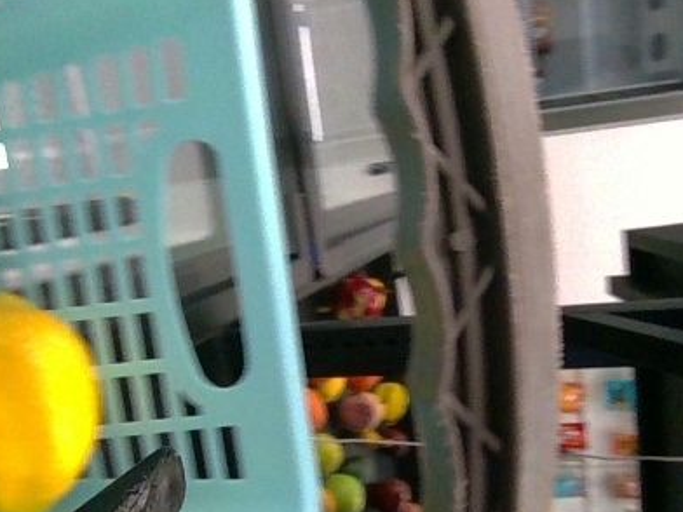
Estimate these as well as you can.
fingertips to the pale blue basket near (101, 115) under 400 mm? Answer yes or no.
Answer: Yes.
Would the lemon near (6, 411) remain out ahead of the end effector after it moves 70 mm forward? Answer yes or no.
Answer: Yes.
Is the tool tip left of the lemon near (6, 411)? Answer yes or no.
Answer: No.
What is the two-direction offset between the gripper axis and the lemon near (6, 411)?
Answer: Left by 166 mm; down by 98 mm.
